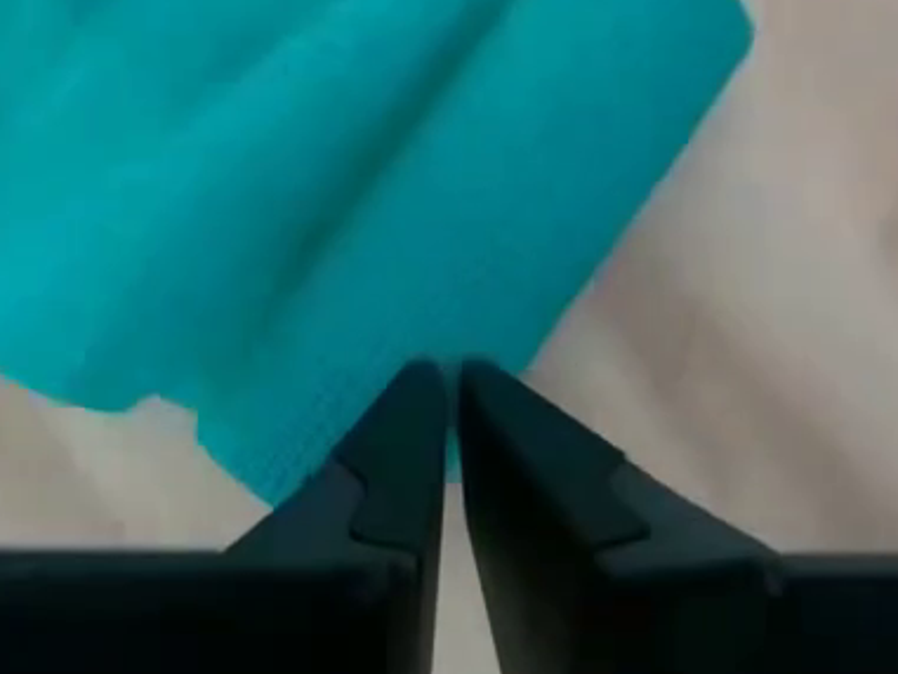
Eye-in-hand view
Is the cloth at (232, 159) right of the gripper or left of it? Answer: left
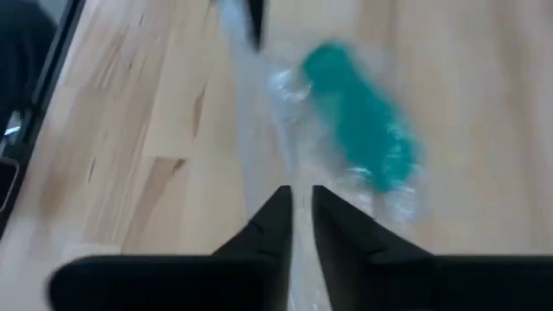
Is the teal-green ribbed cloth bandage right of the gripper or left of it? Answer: right
